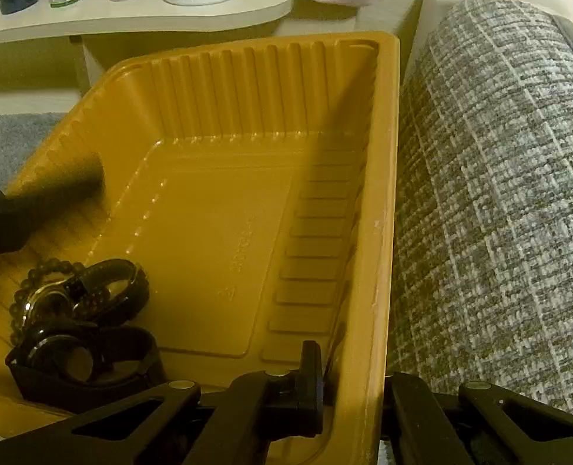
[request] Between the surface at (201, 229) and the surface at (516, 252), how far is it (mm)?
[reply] 163
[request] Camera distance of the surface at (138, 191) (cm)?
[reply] 27.5
